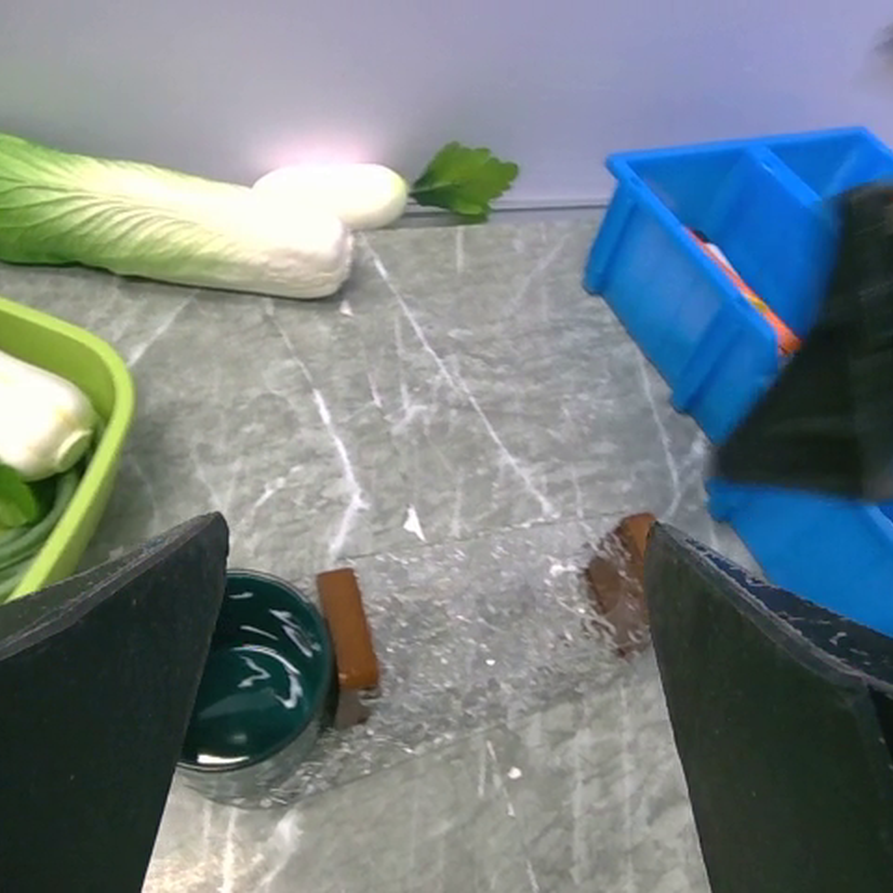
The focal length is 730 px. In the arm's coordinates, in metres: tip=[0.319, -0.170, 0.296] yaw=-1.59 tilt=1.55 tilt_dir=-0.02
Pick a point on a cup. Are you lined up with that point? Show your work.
Cup: pixel (252, 679)
Where the gripper would land if lowered vertically: (335, 823)
Error right in the picture ≈ -0.053 m
Error up in the picture ≈ 0.063 m
Picture right, in the arm's axes = (cos(yaw), sin(yaw)) = (cos(-1.59), sin(-1.59)) = (-0.019, -1.000)
Picture up, in the arm's axes = (-sin(yaw), cos(yaw)) = (1.000, -0.019)
Move = error right · picture right + error up · picture up = -0.053 · (-0.019, -1.000) + 0.063 · (1.000, -0.019) = (0.064, 0.052) m
New position = tip + move = (0.319, -0.170) + (0.064, 0.052) = (0.383, -0.118) m
Length of the move = √(0.064² + 0.052²) = 0.082 m
Lined up (within 0.02 m)? 0.082 ≥ 0.02, so no
